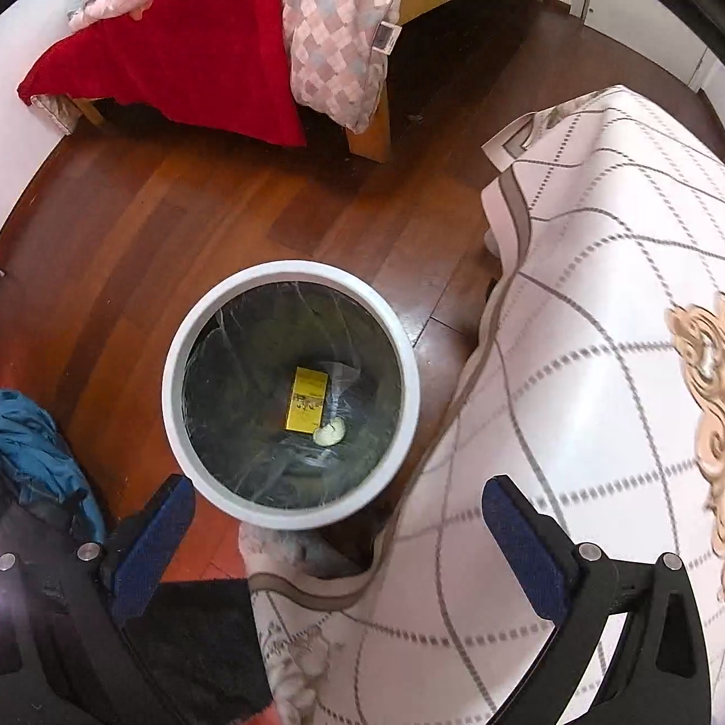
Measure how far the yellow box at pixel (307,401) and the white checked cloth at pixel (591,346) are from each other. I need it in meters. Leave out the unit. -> 0.453
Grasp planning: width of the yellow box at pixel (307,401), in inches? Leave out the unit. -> 2.2
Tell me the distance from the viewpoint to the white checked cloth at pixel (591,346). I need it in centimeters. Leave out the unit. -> 11.2
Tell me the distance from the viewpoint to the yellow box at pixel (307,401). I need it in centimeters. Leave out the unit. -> 53.6
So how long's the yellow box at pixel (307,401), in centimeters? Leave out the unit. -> 9.9
